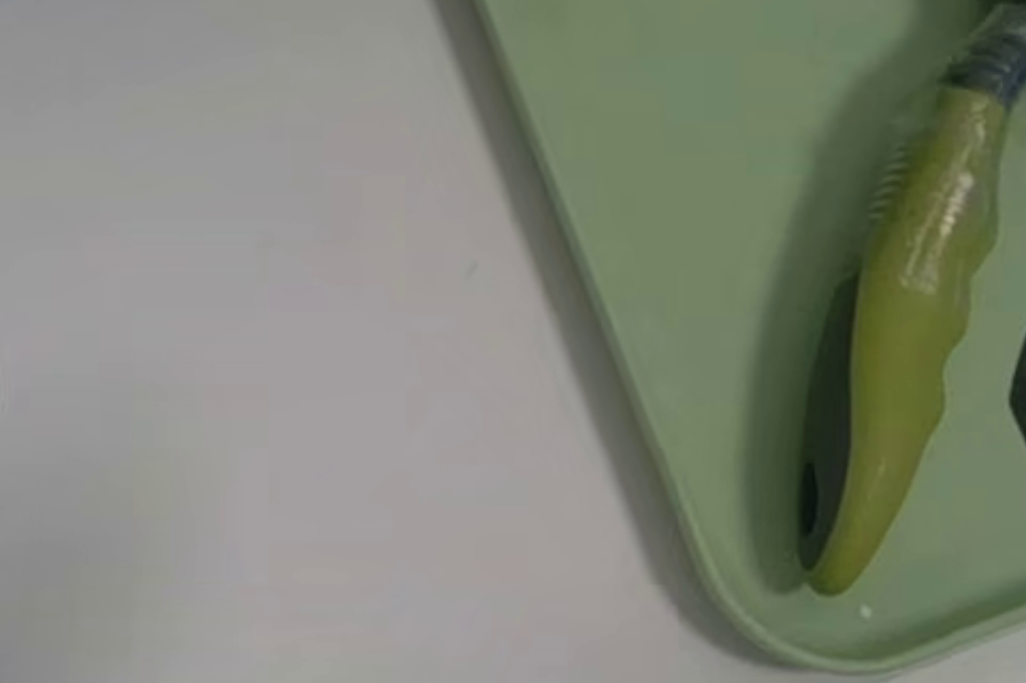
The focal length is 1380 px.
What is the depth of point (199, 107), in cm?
33.1
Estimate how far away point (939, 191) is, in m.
0.30
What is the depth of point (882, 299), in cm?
29.6
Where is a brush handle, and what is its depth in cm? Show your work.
Position in the image: (911, 314)
Edge pixels: (826, 591), (976, 92)
Size in the image = √((976 - 826)² + (591 - 92)²) = 521 px
Real size ≈ 11.6 cm
Distance = focal length × real size / size in the image = 1380 × 11.6 / 521 = 30.7 cm
